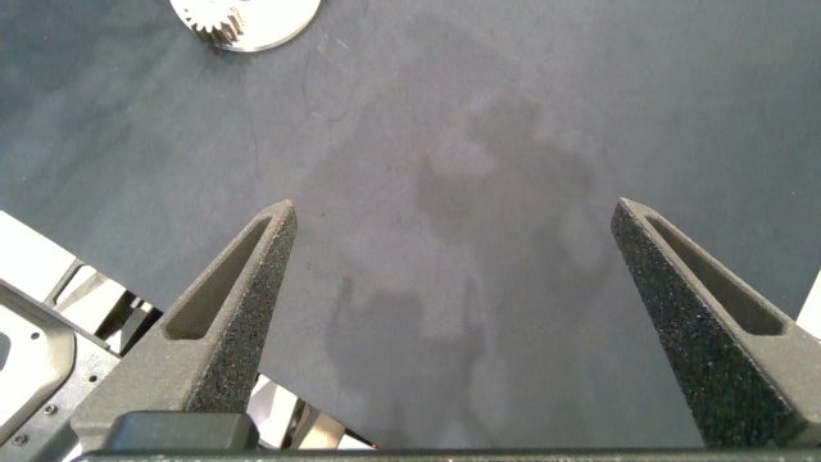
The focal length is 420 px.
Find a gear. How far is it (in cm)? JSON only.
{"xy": [212, 31], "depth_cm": 35.5}
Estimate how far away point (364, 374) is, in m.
0.348
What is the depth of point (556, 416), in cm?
35.1
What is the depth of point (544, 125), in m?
0.378
